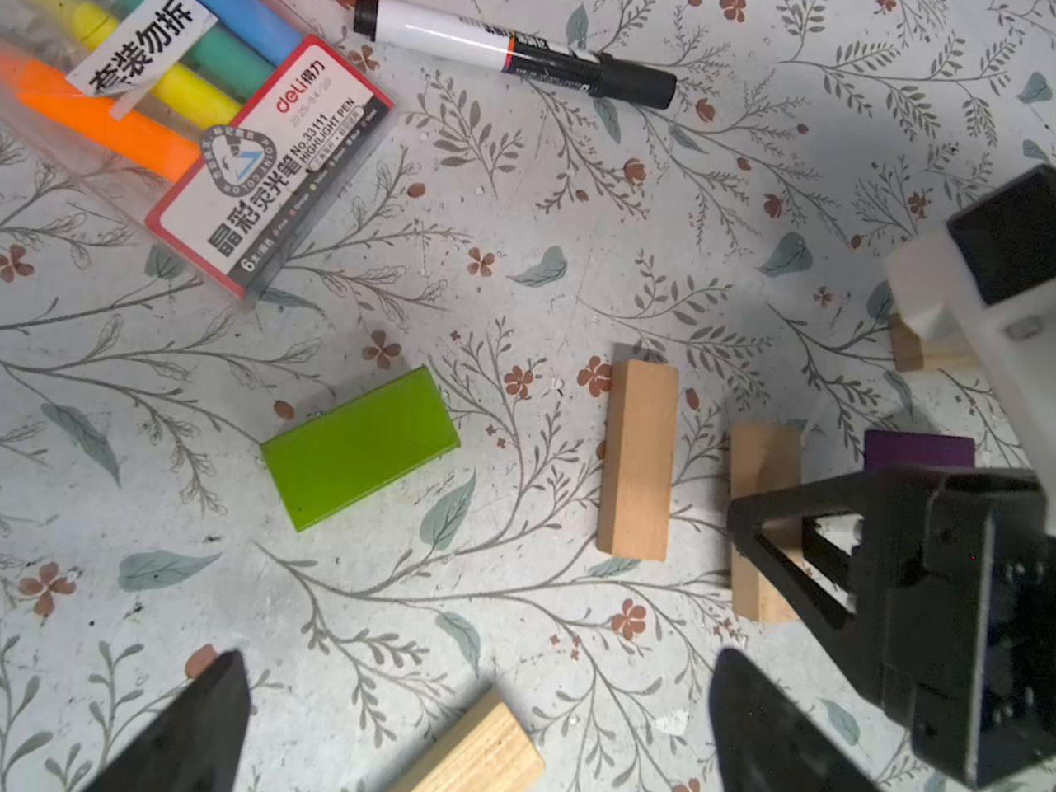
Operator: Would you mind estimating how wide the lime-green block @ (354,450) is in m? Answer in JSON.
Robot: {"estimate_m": 0.029}
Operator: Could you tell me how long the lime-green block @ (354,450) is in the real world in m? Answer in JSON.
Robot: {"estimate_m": 0.060}
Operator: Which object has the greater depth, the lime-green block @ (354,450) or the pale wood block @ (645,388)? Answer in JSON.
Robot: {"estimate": "pale wood block"}
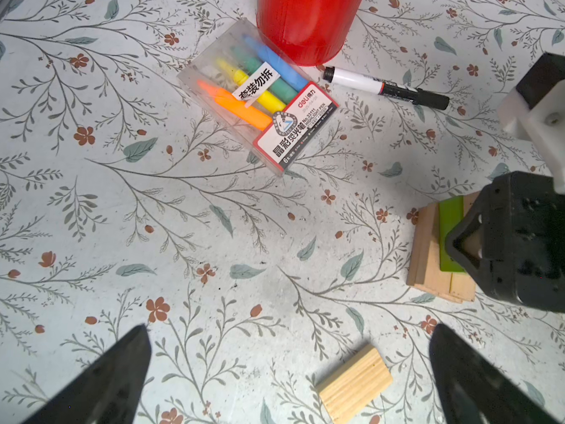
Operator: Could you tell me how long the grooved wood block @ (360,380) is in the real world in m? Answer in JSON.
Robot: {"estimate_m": 0.059}
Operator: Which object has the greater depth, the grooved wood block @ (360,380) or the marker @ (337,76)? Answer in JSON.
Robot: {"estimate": "marker"}
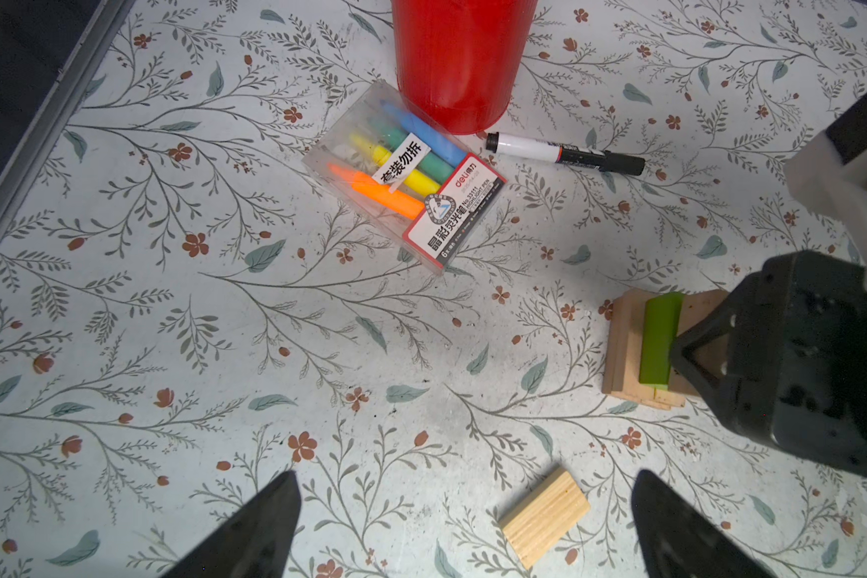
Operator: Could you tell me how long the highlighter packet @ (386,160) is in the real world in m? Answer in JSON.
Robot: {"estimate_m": 0.137}
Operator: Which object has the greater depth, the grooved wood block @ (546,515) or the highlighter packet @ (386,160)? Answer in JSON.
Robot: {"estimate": "highlighter packet"}
